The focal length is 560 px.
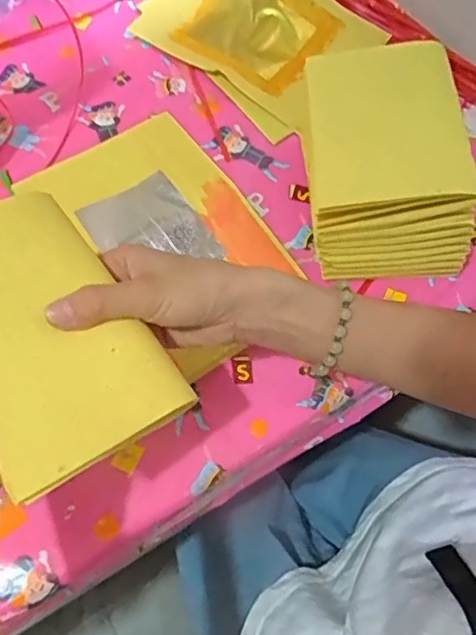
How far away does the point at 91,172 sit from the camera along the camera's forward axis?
1.611ft

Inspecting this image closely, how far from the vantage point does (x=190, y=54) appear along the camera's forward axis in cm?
57.1

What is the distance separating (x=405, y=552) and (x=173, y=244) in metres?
0.336

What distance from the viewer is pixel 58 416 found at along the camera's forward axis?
290 mm

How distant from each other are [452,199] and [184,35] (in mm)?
342

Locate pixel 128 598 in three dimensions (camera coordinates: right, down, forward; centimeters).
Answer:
(-20.6, 52.7, 105.9)

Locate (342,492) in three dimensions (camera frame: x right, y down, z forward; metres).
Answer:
(0.117, 0.196, 0.638)

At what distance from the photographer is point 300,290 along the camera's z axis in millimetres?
347

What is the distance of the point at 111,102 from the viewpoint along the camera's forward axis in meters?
0.545

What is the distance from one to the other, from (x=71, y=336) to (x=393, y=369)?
0.201 m

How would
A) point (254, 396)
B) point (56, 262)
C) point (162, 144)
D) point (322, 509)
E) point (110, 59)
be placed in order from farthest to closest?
point (322, 509)
point (110, 59)
point (162, 144)
point (254, 396)
point (56, 262)

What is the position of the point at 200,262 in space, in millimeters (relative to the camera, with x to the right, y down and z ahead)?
(-23, -34, 348)

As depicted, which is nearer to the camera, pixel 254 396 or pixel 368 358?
pixel 368 358

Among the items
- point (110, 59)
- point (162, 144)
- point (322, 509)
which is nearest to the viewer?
point (162, 144)

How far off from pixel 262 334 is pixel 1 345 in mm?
153

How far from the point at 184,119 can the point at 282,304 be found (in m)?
0.277

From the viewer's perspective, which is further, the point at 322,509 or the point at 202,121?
the point at 322,509

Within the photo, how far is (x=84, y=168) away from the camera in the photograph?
490 millimetres

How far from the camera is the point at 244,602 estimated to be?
1.750 ft

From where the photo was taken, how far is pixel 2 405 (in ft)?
0.942

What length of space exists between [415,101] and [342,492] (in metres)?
0.412

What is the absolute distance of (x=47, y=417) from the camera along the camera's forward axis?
0.288 metres

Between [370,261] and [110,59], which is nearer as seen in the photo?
[370,261]
